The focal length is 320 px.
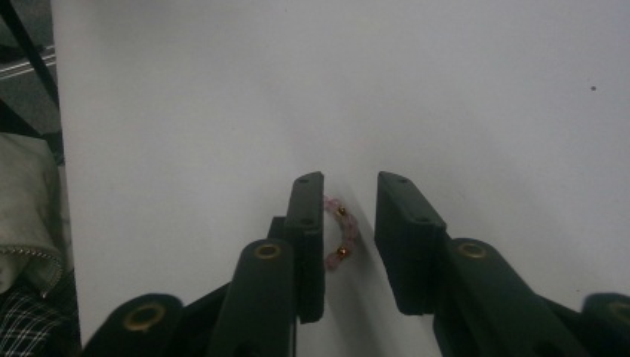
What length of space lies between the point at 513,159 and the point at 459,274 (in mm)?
89

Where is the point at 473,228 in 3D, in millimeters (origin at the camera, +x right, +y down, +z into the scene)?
(57, 18, 116)

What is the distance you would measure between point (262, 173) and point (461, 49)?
0.356 ft

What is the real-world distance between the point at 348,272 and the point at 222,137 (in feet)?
0.240

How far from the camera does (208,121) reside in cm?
13.6

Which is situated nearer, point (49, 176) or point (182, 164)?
point (182, 164)

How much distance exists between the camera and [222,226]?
0.387 feet

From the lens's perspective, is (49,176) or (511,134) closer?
(511,134)

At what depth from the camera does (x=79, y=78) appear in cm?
14.6

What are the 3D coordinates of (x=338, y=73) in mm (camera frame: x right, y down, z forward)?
(11, -47, 145)

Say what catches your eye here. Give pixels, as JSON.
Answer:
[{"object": "tiny pink bead ring", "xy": [338, 235]}]

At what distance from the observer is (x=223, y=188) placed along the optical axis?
0.124m

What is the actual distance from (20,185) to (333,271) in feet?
0.502

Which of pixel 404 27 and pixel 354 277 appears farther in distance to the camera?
pixel 404 27

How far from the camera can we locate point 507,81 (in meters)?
0.142

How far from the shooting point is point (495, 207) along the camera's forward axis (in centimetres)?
11.9

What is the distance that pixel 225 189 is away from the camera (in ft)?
0.406

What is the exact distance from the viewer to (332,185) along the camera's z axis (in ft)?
0.407
